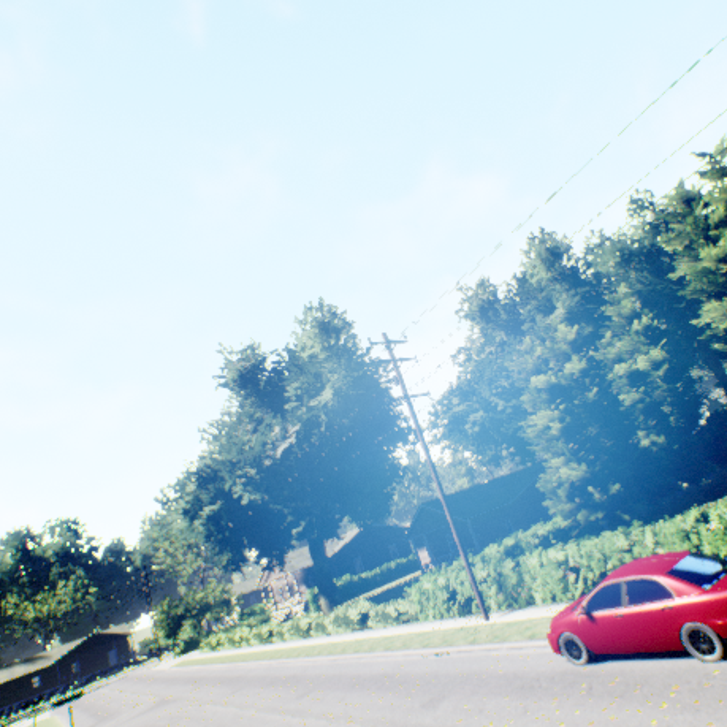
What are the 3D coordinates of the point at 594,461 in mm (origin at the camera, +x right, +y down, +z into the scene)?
(13611, 5828, 28443)

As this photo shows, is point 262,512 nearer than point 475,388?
Yes

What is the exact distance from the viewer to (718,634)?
829cm

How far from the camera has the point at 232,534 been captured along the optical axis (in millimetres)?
38408

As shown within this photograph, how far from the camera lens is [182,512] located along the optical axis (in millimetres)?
41147

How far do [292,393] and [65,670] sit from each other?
77453 mm

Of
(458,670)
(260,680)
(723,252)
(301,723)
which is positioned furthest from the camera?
(723,252)

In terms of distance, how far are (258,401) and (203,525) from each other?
1021 centimetres

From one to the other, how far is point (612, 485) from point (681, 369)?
665 inches

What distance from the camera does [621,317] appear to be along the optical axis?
39934mm

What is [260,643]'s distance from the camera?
39298 mm

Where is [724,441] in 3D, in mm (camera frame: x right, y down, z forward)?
(27822, 6049, 36300)

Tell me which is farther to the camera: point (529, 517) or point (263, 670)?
point (529, 517)

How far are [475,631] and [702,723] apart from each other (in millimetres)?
11110

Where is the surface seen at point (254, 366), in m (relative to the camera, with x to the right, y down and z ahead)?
(-8.98, 0.37, 43.67)

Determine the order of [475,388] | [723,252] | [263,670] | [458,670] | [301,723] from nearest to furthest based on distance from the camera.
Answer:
[458,670]
[301,723]
[263,670]
[723,252]
[475,388]

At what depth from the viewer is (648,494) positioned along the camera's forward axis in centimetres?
2988

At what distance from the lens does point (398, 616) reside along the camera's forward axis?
24.9 m

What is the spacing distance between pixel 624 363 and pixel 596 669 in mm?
29519

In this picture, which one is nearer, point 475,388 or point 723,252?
point 723,252

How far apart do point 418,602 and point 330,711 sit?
8.58m

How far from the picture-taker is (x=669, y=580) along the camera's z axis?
9077 millimetres

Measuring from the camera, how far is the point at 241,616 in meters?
68.9
